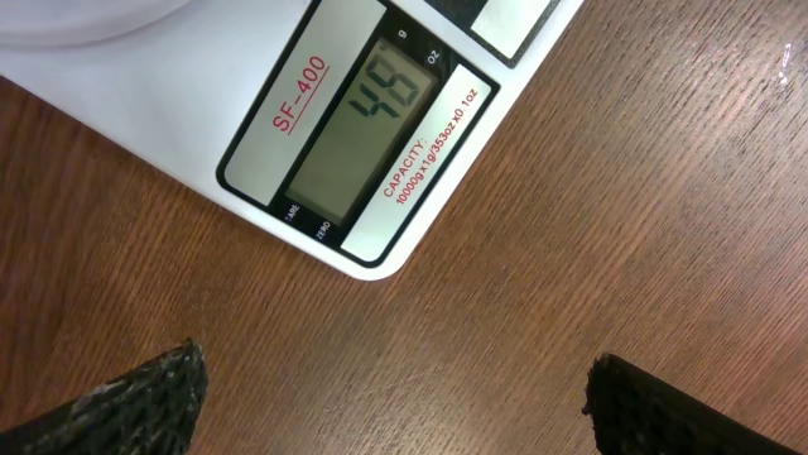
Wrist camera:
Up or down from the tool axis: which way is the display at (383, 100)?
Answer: Up.
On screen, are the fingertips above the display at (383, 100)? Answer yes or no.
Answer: No.
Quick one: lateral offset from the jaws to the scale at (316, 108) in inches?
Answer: Left 1.0 inches.
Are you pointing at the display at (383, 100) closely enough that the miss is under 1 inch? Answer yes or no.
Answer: No.
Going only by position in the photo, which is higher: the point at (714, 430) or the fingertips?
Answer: The fingertips.
